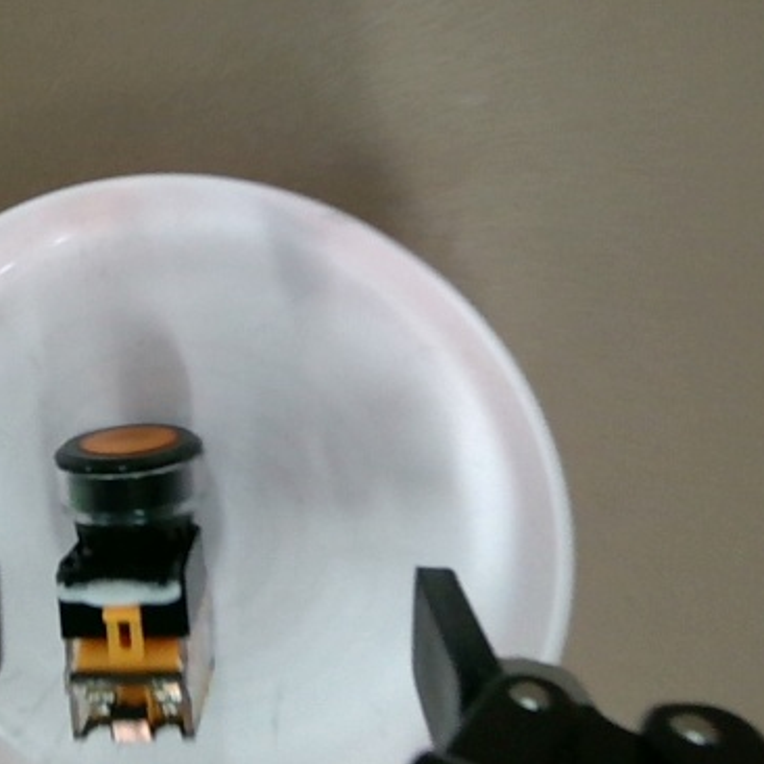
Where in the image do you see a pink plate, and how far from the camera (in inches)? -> (x=428, y=403), 7.7 inches
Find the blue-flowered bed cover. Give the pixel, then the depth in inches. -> I'd need a view that shows the blue-flowered bed cover, and this one doesn't.
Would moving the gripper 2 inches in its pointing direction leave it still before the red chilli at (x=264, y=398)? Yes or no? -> I can't spot any red chilli.
